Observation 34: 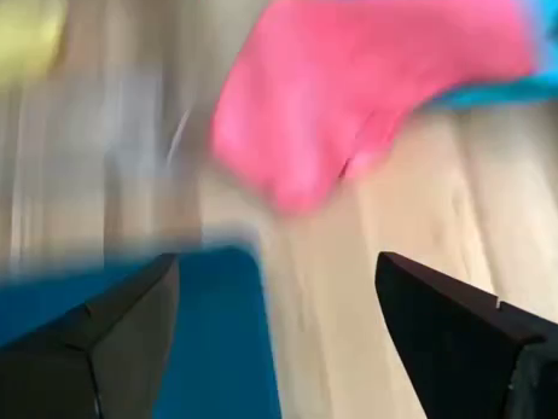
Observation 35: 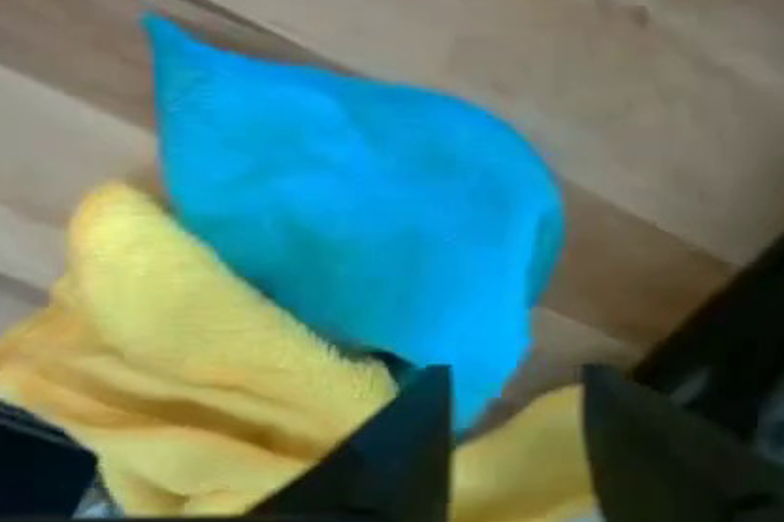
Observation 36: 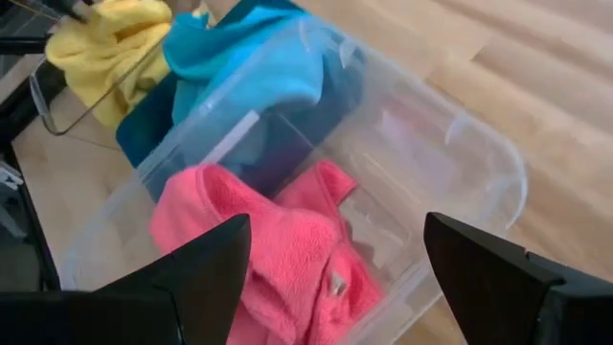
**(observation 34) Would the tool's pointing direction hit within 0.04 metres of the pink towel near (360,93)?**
no

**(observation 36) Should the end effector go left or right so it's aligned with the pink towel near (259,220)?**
Hmm, left.

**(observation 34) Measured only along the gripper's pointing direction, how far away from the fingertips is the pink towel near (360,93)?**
Approx. 0.244 metres.

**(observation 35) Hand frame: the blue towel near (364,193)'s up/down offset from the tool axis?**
0.022 metres up in the tool frame.

